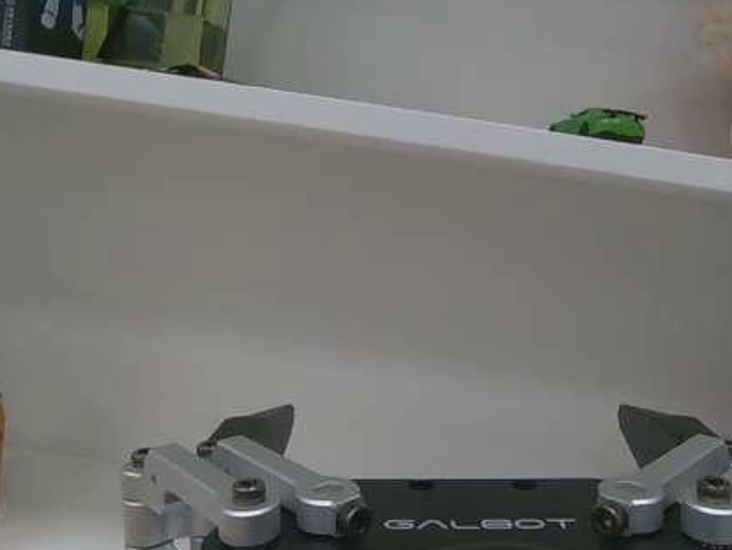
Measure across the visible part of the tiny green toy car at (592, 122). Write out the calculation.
Actual size ≈ 5.0 cm
Edge pixels: (564, 119), (644, 129)
Size in pixels = √((644 − 564)² + (129 − 119)²) = 81 px
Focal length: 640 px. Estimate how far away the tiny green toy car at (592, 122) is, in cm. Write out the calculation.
Distance from the camera = focal length × actual size / size in pixels = 640 × 5.0 / 81 = 39.5 cm
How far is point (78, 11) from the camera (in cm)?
42.3
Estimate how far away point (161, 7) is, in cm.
43.1
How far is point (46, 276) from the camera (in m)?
0.562
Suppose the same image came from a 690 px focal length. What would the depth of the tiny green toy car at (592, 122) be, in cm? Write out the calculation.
Distance from the camera = focal length × actual size / size in pixels = 690 × 5.0 / 81 = 42.6 cm
